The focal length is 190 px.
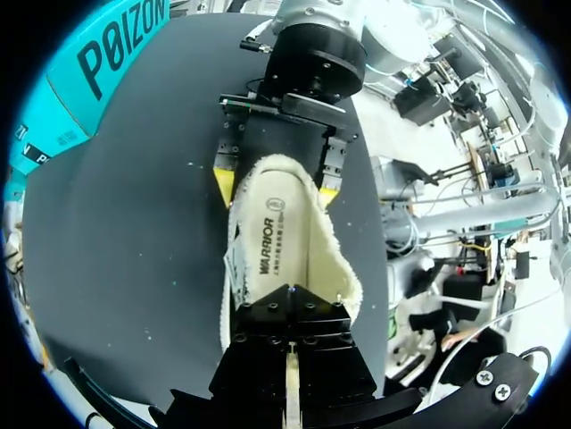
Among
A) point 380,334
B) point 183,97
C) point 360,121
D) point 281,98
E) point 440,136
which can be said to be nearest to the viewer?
point 281,98

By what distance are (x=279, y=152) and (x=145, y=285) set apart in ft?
0.701

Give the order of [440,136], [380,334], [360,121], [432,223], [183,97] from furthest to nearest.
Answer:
[440,136]
[360,121]
[432,223]
[380,334]
[183,97]

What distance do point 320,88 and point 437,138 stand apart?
3148 mm

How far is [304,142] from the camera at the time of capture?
0.765 ft

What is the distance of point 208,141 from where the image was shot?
7.38 inches

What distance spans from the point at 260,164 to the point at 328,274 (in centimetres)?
10.7

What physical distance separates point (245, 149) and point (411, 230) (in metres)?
0.960

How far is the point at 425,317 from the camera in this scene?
1090 mm

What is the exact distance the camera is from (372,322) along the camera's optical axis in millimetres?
234

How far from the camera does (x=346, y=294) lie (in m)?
0.107

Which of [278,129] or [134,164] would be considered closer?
[134,164]

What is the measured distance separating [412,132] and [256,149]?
7.532ft

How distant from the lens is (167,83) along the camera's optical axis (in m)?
0.173

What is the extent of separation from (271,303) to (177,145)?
0.192 metres

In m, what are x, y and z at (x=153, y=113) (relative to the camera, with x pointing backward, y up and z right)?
(-0.164, 0.135, -0.173)

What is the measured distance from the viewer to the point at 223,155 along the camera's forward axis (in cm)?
14.8

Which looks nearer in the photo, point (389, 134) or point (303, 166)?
point (303, 166)

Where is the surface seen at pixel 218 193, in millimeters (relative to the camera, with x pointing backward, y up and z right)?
(-185, 27, -74)

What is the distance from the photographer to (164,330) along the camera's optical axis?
140 millimetres

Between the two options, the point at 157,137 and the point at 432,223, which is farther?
the point at 432,223

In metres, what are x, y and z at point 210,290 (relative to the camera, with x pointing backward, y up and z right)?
(-0.167, -0.072, -0.080)

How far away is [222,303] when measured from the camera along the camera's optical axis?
0.544 ft
